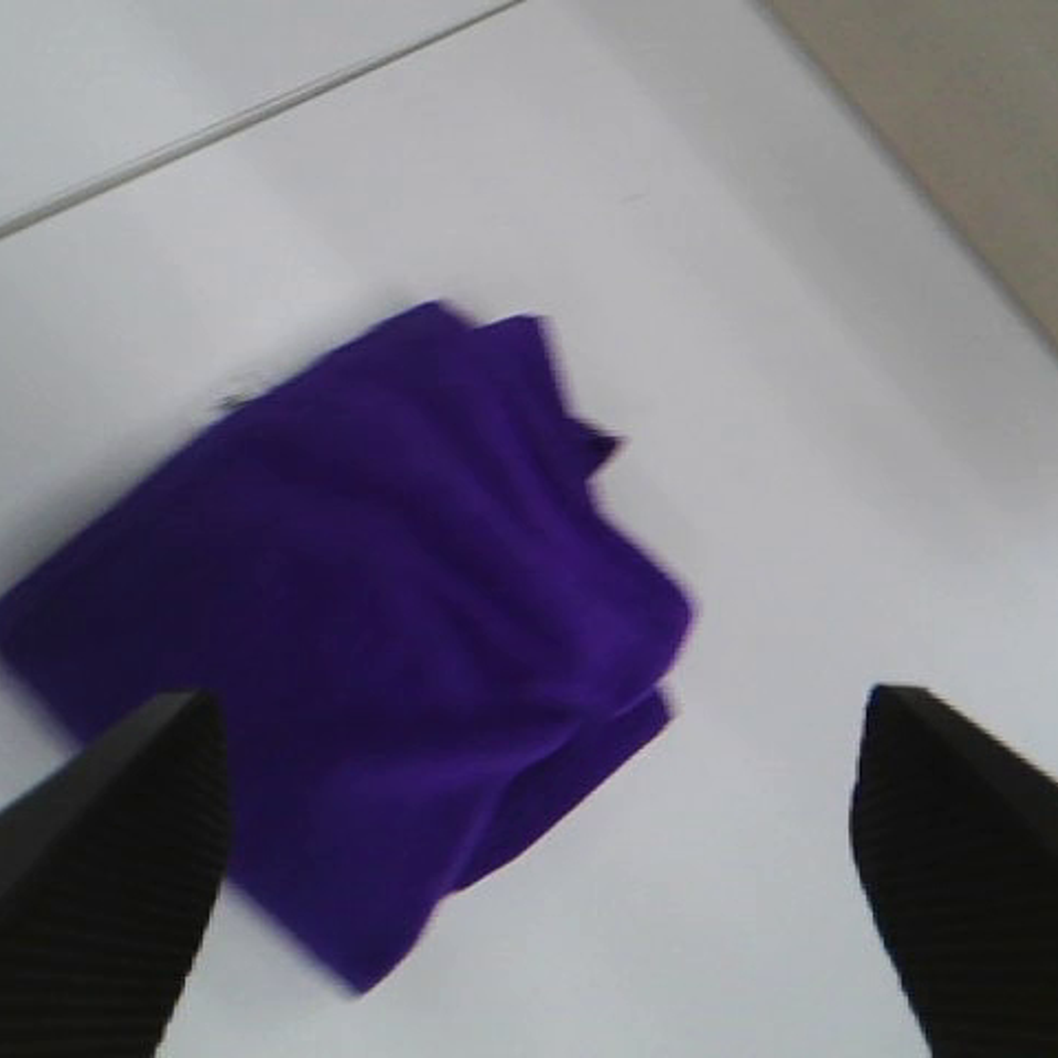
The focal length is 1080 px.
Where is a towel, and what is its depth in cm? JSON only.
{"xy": [349, 640], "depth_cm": 30.0}
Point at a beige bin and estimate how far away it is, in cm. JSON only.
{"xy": [1030, 179], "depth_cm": 44.4}
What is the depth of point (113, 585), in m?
0.294
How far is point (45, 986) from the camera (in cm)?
7.9
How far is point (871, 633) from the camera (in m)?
0.386
